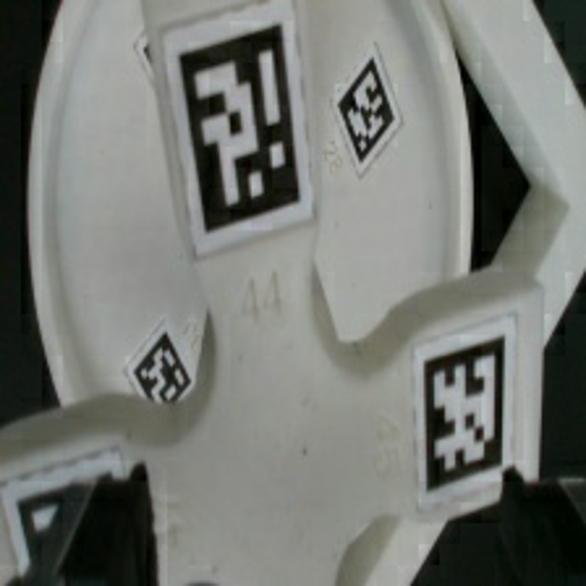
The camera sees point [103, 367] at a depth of 0.20 m.
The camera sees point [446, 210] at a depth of 0.21 m.
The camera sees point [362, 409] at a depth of 0.10 m.
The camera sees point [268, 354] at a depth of 0.09 m.
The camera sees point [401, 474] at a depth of 0.10 m.
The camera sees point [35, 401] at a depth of 0.21 m.
